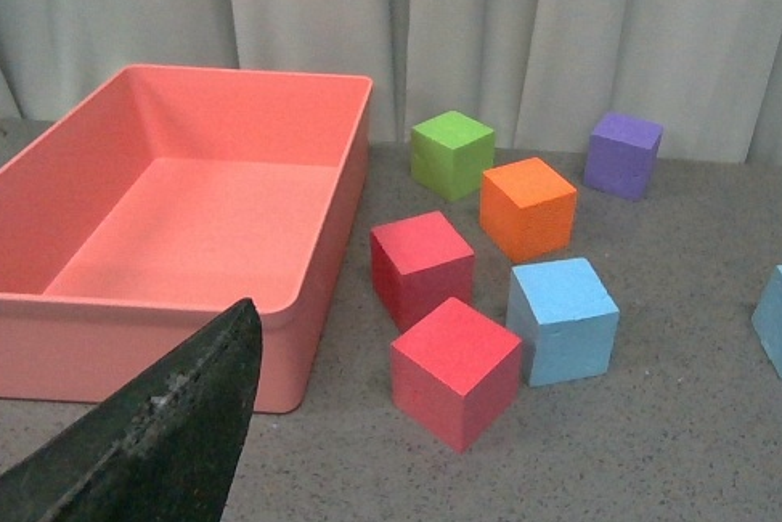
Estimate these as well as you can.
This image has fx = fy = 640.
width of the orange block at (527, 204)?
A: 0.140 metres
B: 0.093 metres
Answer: B
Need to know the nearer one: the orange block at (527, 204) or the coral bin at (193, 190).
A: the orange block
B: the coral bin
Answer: A
